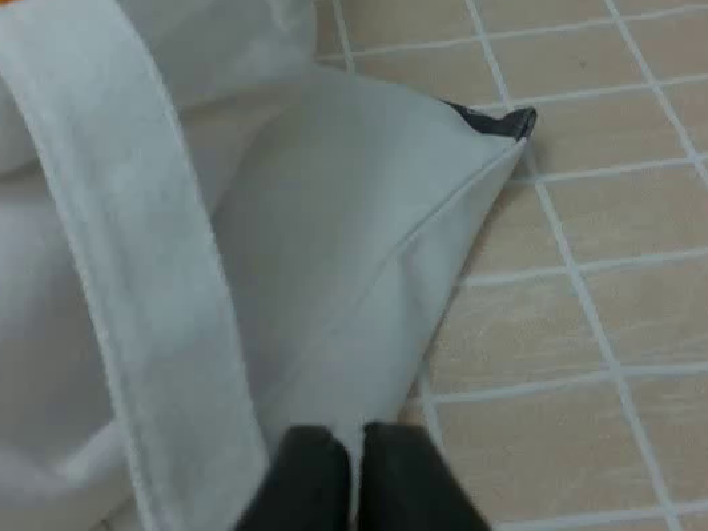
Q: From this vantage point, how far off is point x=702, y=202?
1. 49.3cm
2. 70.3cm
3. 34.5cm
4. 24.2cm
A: 3. 34.5cm
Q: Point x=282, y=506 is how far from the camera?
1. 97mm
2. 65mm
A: 1. 97mm
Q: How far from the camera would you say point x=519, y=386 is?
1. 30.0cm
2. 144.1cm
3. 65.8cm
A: 1. 30.0cm
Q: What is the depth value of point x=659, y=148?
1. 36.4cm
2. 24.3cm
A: 1. 36.4cm
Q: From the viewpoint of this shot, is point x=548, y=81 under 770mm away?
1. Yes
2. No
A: 1. Yes
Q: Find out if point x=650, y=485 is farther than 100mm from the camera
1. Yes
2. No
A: 1. Yes
